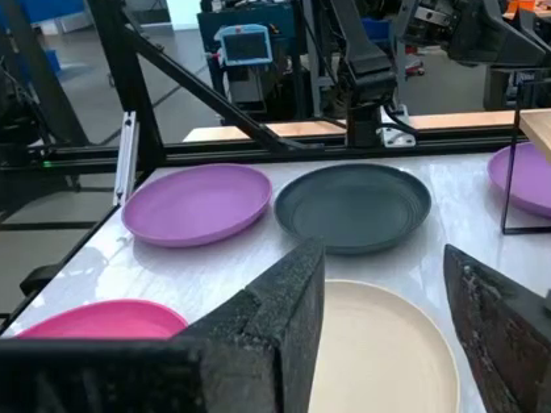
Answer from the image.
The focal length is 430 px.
Q: Left or right of the gripper: the beige plate at (385, 371)?
A: Right
Q: Which side of the fingers is the pink plate at (120, 318) on, and how far over, in cm?
A: 21.3 cm left
Q: how far do the fingers have to go forward to get to the beige plate at (385, 371)
[cm]
A: Roughly 16.8 cm
